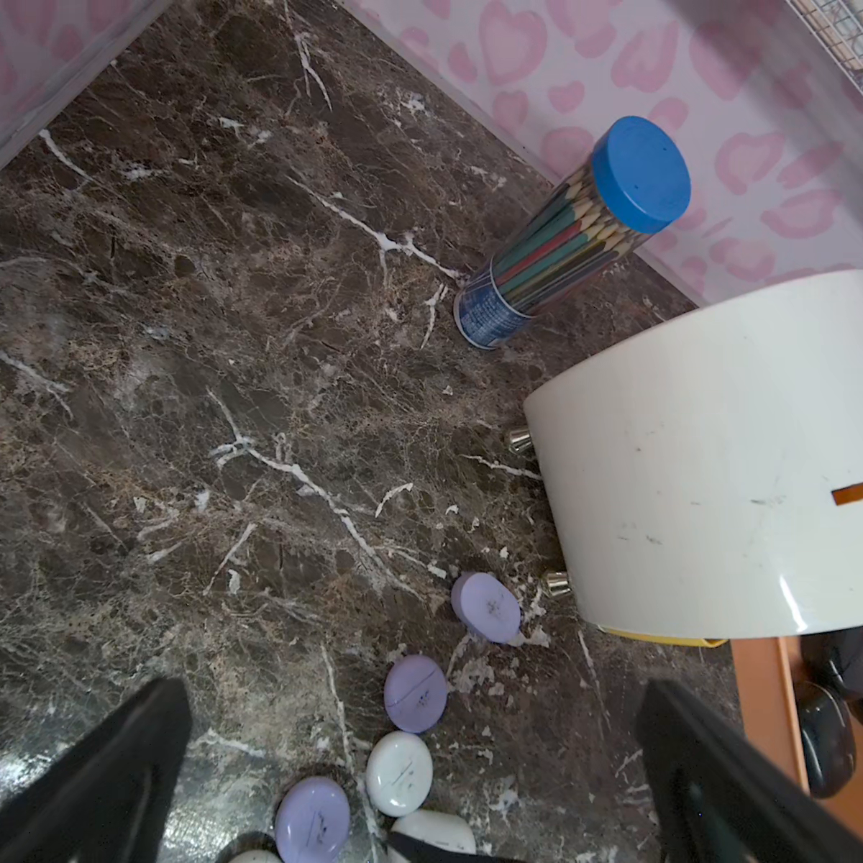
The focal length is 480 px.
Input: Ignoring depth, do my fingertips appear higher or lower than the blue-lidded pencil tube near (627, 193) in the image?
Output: Lower.
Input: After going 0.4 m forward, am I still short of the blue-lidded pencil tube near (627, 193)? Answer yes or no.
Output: No.
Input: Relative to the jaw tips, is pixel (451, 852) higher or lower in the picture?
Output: Lower.
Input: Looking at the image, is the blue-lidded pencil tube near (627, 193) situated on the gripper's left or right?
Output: Right!
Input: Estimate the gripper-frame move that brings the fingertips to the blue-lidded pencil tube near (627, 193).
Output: 0.126 m to the right; 0.076 m up; 0.251 m forward.
